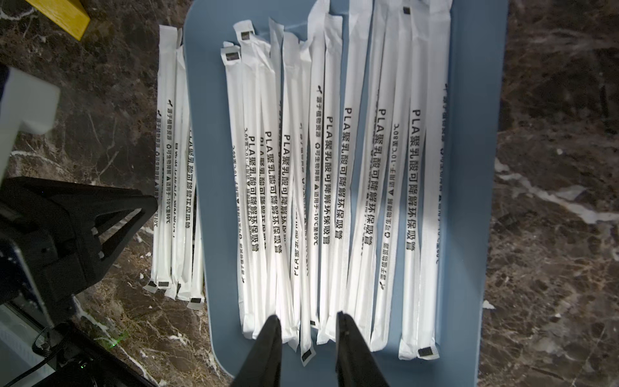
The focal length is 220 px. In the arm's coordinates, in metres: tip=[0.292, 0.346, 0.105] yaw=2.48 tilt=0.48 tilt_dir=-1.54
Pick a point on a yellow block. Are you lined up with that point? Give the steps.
Yellow block: pixel (65, 12)
Going straight down, the gripper lands at: (339, 258)
Error right in the image ≈ -0.290 m
Error up in the image ≈ 0.216 m
Image right, in the arm's axes = (cos(yaw), sin(yaw)) = (cos(2.48), sin(2.48)) = (-0.789, 0.614)
Image up, in the arm's axes = (-sin(yaw), cos(yaw)) = (-0.614, -0.789)
Move = error right * image right + error up * image up = -0.290 * (-0.789, 0.614) + 0.216 * (-0.614, -0.789) = (0.096, -0.348) m
New position = tip + move = (0.292, 0.346) + (0.096, -0.348) = (0.388, -0.002) m
Length of the move = sqrt(0.096^2 + (-0.348)^2) = 0.361 m
Lined up (within 0.02 m)? 0.361 >= 0.02, so no
